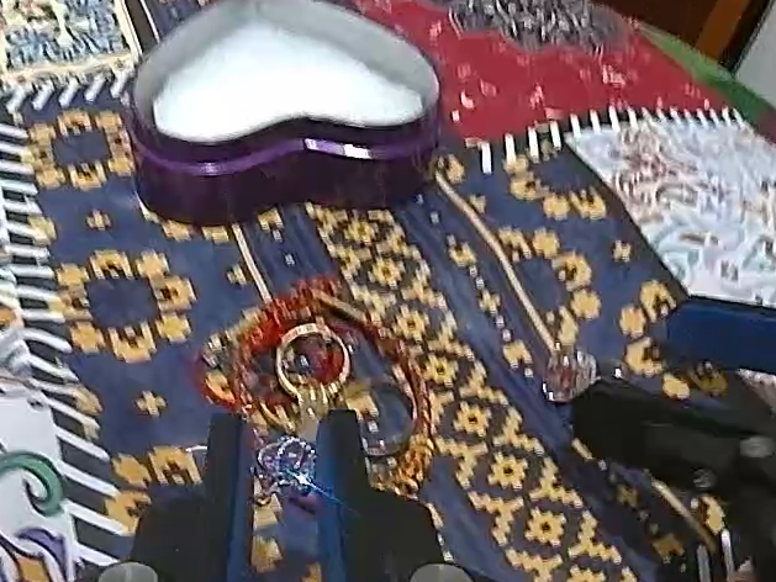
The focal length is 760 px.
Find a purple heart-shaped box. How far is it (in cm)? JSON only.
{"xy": [364, 132], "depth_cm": 22.3}
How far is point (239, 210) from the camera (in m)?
0.235
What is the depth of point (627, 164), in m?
0.255
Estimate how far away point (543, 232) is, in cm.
23.5
